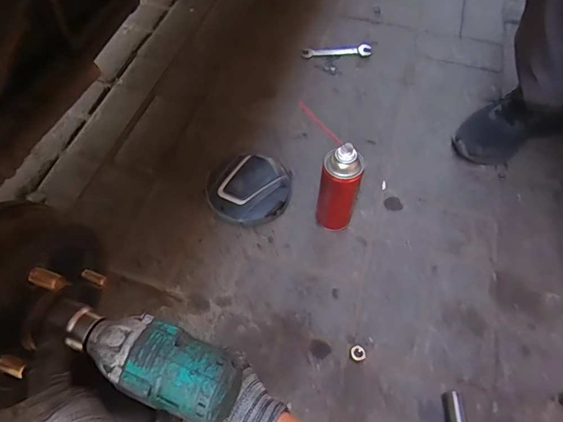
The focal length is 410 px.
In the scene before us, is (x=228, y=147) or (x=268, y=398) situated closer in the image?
(x=268, y=398)

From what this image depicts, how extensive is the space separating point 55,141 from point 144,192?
217 mm

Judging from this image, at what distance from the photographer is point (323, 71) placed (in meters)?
0.920

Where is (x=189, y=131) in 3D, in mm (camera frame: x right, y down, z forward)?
(-182, -156, 803)

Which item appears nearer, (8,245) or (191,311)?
(8,245)

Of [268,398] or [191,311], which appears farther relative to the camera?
[191,311]

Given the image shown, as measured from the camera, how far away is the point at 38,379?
0.907 ft

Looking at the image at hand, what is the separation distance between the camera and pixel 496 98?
0.895 m

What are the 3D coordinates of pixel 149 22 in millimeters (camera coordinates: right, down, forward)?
(-320, -453, 984)

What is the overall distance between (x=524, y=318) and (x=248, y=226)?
441mm

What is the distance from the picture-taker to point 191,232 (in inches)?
26.95

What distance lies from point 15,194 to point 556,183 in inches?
38.12

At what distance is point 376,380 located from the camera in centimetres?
58.1

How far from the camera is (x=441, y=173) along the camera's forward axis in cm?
78.1

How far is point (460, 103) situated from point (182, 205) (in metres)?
0.608

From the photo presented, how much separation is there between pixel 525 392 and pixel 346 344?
246 millimetres

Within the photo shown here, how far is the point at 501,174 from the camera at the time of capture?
2.594ft

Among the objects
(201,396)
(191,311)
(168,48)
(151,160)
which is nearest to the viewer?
(201,396)

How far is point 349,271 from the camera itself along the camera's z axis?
665 mm

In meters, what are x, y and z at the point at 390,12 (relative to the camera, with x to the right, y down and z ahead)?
(0.262, -0.481, 1.038)

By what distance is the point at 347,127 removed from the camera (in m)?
0.839

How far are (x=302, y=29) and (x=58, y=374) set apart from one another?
926 millimetres

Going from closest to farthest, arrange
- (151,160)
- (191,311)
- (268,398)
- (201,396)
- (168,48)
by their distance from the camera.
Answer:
(201,396) → (268,398) → (191,311) → (151,160) → (168,48)
